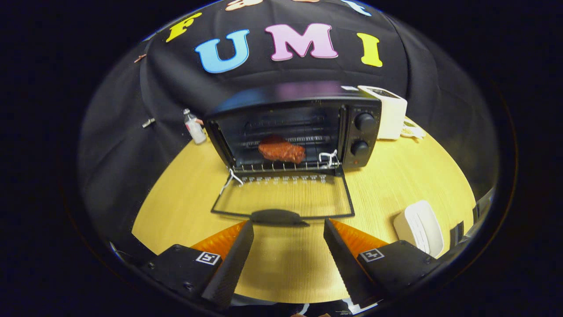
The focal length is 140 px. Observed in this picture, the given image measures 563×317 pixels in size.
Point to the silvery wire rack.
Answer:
(281,166)

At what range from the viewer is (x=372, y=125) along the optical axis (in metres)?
0.201

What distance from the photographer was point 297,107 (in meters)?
0.205

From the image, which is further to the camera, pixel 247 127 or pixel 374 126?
pixel 247 127

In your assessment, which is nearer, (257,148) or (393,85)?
(257,148)

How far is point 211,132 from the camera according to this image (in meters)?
0.254

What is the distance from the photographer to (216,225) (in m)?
0.247

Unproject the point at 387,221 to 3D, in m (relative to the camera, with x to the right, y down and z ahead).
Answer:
(0.184, 0.118, 0.193)

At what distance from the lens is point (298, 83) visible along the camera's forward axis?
1.057 feet

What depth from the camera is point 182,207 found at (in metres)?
0.295

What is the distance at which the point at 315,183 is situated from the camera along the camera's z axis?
29.6 cm

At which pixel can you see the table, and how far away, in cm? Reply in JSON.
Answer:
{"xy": [396, 175], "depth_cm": 26.6}

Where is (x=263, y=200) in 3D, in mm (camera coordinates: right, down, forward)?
(-46, 85, 283)

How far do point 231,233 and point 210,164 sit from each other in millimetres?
368

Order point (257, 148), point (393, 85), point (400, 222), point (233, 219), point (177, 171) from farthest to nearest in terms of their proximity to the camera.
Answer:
point (393, 85)
point (177, 171)
point (257, 148)
point (233, 219)
point (400, 222)

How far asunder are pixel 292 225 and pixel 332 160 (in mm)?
160

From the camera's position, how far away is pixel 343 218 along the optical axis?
8.74 inches

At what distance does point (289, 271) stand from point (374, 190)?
0.774 ft

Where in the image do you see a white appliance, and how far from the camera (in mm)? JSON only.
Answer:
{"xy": [389, 112], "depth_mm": 298}

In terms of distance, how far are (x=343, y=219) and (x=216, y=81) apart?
2.845 feet

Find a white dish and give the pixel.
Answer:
(418,226)

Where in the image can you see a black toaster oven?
[303, 127]
